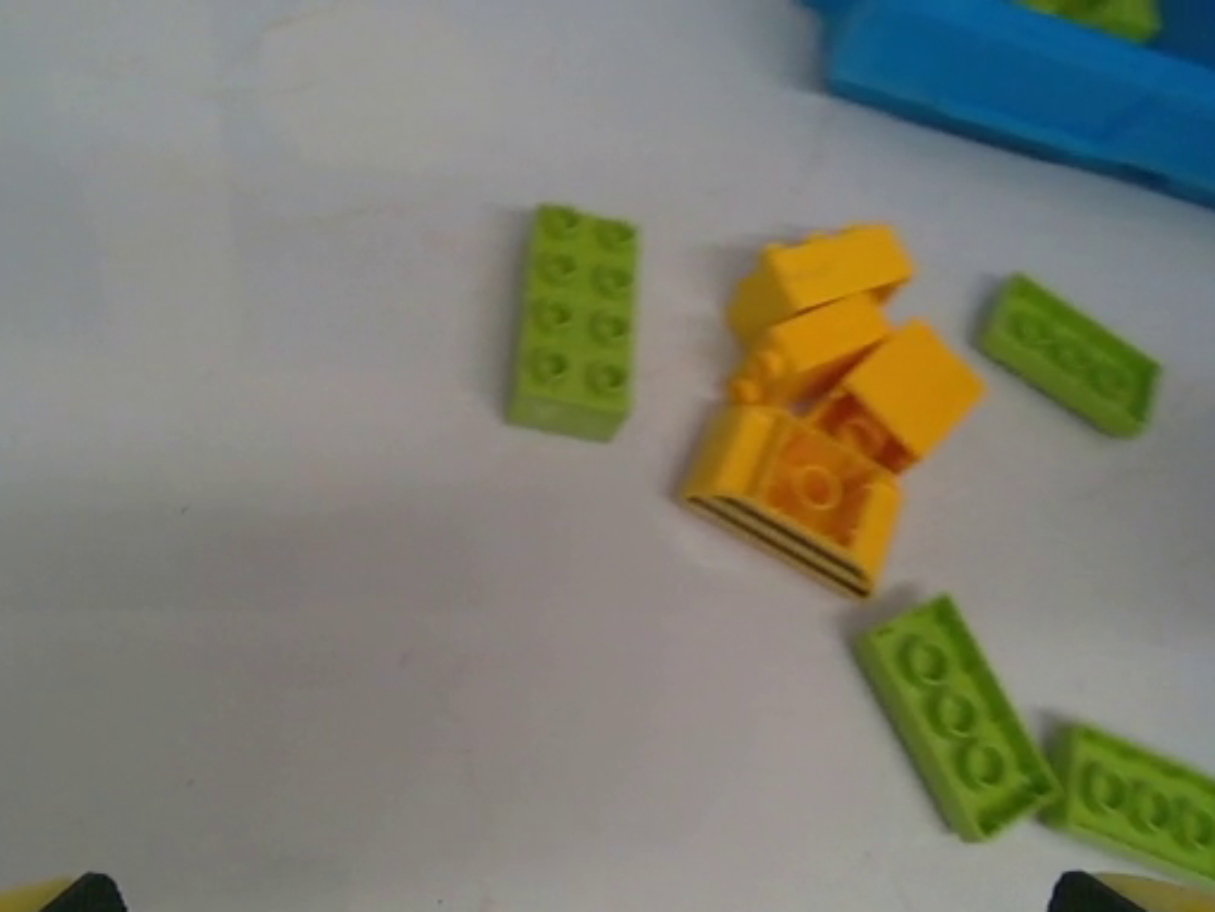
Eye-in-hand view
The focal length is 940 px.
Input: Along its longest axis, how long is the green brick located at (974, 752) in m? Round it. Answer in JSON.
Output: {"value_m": 0.06}
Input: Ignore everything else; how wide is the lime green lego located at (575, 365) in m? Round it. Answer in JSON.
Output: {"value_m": 0.03}
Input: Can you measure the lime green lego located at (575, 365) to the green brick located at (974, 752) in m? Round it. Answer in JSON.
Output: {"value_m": 0.15}
